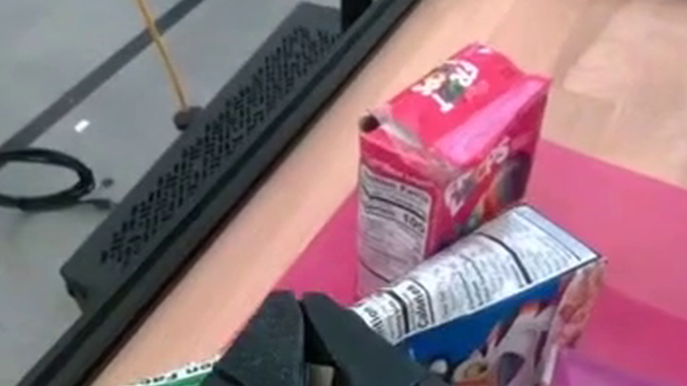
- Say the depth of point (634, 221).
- I'd estimate 31.3 centimeters.
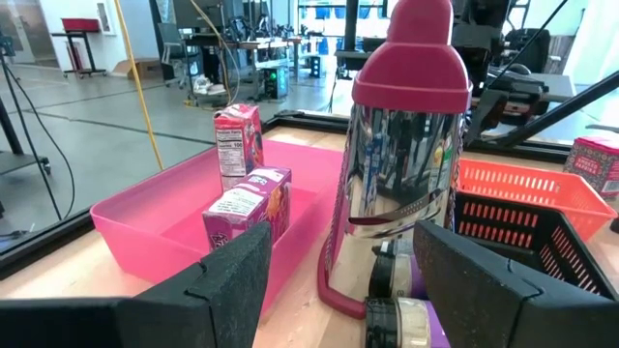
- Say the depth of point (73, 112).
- I'd estimate 373.0 centimeters.
